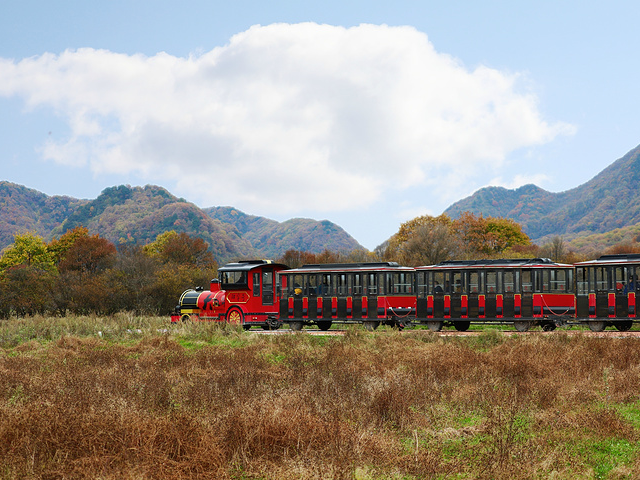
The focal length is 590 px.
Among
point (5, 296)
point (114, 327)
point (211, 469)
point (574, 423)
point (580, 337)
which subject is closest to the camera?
point (211, 469)

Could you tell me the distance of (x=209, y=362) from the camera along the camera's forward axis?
16.4 metres

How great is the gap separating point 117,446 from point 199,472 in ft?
4.60

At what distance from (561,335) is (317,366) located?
356 inches

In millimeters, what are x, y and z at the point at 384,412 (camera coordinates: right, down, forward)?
(1111, 2969, 10190)

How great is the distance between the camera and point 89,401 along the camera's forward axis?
10.1 m

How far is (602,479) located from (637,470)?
432mm

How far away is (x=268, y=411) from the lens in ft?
29.8

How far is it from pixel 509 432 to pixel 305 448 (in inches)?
116

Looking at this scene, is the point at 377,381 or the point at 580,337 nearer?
the point at 377,381

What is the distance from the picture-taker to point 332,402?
10.4m

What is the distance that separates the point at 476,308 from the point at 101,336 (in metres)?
15.7

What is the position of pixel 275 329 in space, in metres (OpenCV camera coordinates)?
(-2.29, 4.63, 30.72)

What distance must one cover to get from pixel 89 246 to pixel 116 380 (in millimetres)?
72315

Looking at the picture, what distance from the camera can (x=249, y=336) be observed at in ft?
75.0

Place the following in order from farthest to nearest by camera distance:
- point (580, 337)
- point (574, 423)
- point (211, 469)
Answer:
point (580, 337) > point (574, 423) > point (211, 469)

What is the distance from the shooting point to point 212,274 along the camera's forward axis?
201 feet

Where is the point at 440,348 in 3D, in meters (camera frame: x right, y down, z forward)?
(3.62, 3.26, 17.76)

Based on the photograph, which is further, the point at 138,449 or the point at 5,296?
the point at 5,296

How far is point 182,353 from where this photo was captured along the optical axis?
61.7 feet

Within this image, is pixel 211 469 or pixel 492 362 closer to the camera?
pixel 211 469

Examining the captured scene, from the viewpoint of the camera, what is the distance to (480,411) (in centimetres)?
1058

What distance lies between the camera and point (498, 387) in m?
12.3
